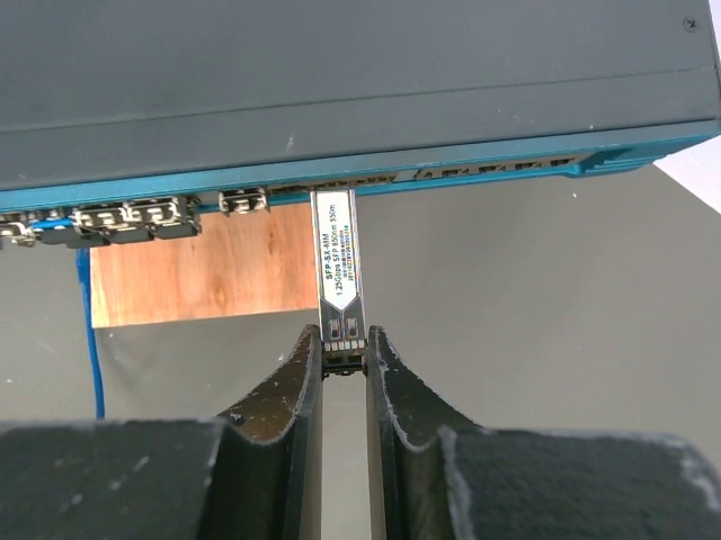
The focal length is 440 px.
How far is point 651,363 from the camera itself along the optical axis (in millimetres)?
449

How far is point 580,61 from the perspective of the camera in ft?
0.435

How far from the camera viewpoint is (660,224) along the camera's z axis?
46.9 centimetres

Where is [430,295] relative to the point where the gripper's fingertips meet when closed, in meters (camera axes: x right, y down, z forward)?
(0.073, 0.001, 0.285)

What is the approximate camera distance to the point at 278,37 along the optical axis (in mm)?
126

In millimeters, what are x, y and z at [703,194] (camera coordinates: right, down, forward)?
(373, -87, 475)

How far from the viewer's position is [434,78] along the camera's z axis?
129 mm

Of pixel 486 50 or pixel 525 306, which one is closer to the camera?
pixel 486 50

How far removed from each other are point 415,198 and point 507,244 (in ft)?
0.346

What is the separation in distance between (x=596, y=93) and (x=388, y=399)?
113 mm

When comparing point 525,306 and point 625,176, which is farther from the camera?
point 625,176

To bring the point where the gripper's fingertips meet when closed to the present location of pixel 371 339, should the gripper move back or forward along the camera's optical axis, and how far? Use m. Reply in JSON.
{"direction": "back", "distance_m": 0.019}

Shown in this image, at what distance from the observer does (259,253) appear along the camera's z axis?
41.3 cm

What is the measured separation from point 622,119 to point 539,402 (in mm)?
360

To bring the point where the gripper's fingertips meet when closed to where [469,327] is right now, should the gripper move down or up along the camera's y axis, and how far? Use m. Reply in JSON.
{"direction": "down", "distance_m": 0.033}

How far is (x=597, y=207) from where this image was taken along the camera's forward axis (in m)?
0.464

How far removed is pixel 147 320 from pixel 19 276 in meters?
0.126

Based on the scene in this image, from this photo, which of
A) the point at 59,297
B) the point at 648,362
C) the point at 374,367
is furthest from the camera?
the point at 648,362

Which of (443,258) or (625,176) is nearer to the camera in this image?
(443,258)

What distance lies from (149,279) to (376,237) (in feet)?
0.707

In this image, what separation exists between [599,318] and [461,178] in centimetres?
35.6

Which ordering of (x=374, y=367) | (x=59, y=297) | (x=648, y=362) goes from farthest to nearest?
(x=648, y=362) > (x=59, y=297) > (x=374, y=367)

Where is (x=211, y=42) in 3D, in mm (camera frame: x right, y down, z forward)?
(-43, -66, 125)

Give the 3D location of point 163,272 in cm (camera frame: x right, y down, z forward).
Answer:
(-18.0, -0.1, 40.3)

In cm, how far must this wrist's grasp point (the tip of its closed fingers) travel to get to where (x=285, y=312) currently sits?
27.8

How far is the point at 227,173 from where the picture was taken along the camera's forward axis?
12.3 cm

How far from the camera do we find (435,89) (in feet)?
0.422
